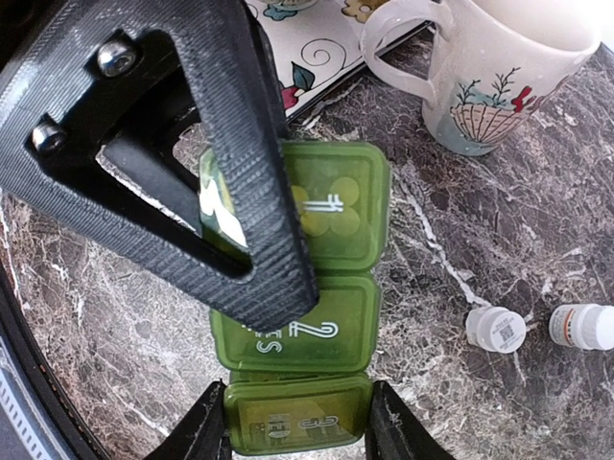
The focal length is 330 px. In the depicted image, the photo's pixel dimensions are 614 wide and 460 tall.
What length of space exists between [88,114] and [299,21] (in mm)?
291

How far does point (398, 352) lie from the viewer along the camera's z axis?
0.704ft

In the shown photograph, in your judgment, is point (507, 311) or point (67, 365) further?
point (67, 365)

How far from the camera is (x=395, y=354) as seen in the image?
0.704 ft

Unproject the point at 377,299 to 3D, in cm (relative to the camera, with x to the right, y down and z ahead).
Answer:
(1.9, 1.6, 7.4)

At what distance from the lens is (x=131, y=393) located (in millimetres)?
234

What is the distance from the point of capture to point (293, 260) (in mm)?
63

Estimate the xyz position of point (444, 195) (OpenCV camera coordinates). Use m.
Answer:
(0.111, -0.026, 0.232)

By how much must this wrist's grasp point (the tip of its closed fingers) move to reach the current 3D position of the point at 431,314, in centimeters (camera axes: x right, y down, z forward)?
(9.5, 0.8, 12.3)

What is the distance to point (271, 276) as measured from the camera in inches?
2.52

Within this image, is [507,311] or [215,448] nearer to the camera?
[215,448]

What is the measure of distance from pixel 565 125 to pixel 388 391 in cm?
30.4

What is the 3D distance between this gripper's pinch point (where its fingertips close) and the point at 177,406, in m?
0.189

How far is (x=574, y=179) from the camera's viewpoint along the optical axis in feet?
0.711

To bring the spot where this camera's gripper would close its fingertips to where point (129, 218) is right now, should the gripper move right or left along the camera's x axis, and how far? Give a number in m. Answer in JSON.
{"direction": "left", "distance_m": 0.033}

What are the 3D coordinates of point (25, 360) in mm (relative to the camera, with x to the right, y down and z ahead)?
(-300, 143, 255)

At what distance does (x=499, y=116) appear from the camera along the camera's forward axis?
16.6 cm

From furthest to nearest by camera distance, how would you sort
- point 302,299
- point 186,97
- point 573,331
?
1. point 573,331
2. point 186,97
3. point 302,299

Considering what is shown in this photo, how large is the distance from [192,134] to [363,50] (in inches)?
6.89

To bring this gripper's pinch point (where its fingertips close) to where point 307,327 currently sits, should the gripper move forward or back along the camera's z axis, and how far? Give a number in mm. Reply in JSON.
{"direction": "back", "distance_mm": 18}

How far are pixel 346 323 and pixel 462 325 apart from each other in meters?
0.180

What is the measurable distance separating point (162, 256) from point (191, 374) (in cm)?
20.8

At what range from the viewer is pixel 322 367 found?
0.258 feet

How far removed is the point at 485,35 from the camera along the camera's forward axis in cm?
11.8

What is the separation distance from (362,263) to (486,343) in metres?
0.154

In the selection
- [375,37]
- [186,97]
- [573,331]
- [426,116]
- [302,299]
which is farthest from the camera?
[426,116]

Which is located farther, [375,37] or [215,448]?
[375,37]
